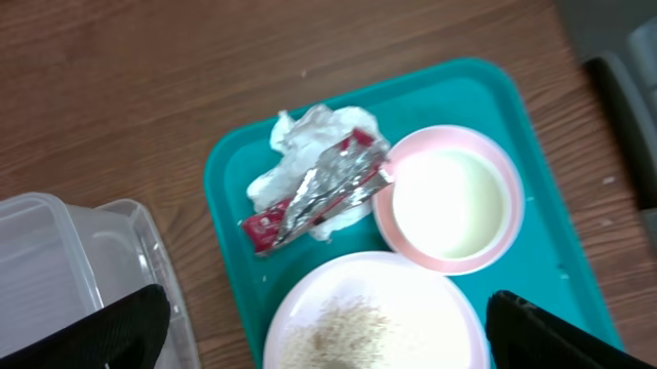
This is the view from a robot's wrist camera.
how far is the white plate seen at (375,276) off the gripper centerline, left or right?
4.0 centimetres to the right
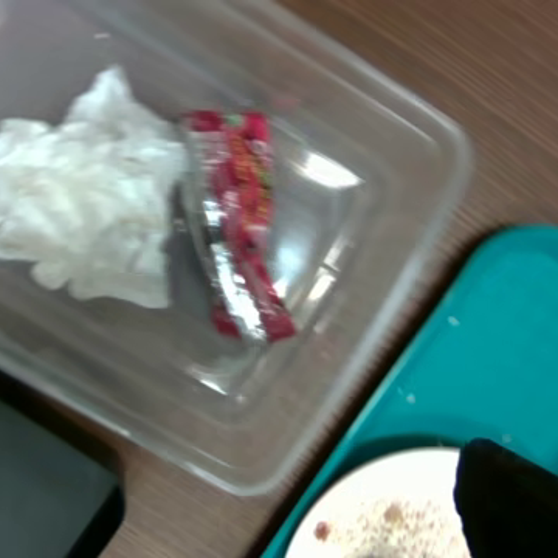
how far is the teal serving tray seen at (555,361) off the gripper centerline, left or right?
21.8 centimetres to the right
